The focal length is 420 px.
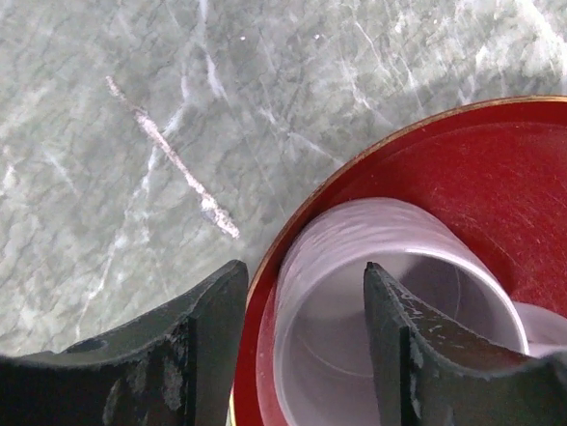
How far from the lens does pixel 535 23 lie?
20.0cm

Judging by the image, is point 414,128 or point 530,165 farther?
point 530,165

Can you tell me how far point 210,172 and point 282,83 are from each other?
0.195 feet

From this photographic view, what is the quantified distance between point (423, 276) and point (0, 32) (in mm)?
251

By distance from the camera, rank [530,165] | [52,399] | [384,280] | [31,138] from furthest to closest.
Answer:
[31,138], [530,165], [384,280], [52,399]

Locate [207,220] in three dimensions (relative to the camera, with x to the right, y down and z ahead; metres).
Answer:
(-0.040, 0.004, 0.230)

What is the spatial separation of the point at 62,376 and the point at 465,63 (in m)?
0.219

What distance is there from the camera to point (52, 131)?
22.9 cm

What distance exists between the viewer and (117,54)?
22.0 cm

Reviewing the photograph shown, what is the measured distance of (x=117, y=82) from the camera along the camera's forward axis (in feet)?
0.728

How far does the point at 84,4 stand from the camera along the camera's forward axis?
217 millimetres

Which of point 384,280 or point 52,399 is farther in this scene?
point 384,280

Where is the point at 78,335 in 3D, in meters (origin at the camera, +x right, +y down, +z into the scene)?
(-0.116, 0.070, 0.246)

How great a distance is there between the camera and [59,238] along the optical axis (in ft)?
0.780

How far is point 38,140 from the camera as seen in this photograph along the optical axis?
230mm

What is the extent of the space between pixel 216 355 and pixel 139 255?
145 millimetres

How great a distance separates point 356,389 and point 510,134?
157 millimetres

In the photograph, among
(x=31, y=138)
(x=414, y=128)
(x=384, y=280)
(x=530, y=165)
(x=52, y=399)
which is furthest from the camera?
(x=31, y=138)

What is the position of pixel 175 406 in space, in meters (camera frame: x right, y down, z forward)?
(-0.020, 0.035, 0.078)

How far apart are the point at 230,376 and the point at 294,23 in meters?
0.169

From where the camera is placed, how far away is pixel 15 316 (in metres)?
0.247

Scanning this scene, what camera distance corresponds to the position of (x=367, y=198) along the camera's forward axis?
0.697 feet

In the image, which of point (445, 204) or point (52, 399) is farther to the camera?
point (445, 204)
